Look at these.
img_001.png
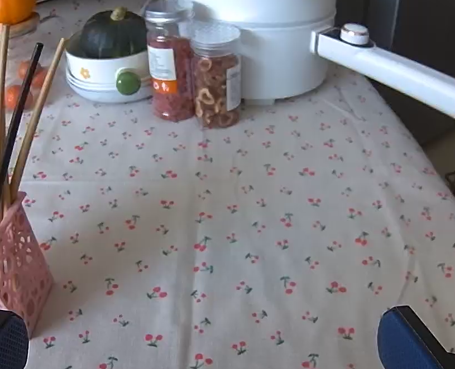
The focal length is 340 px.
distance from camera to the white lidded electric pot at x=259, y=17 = 0.464 m
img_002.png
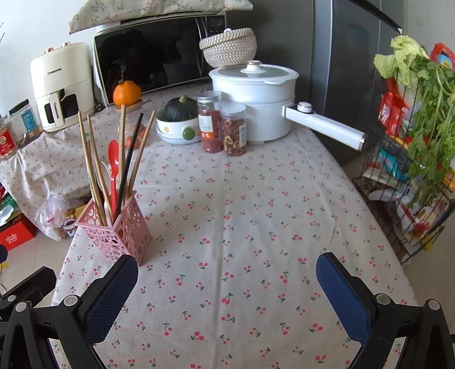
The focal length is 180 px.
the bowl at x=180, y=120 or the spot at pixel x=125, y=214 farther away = the bowl at x=180, y=120
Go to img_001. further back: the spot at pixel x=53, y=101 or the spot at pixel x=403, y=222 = the spot at pixel x=53, y=101
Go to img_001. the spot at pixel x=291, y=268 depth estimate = 0.356 m
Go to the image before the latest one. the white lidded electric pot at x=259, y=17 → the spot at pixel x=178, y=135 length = 0.176 m
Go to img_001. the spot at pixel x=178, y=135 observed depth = 0.506 m
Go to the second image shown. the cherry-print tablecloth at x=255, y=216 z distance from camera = 0.372 m
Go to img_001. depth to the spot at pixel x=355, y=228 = 0.391 m
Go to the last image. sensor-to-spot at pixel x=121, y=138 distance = 0.234 m
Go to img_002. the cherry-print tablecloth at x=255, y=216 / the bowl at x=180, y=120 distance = 0.336 m
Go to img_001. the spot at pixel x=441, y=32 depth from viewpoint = 0.760 m
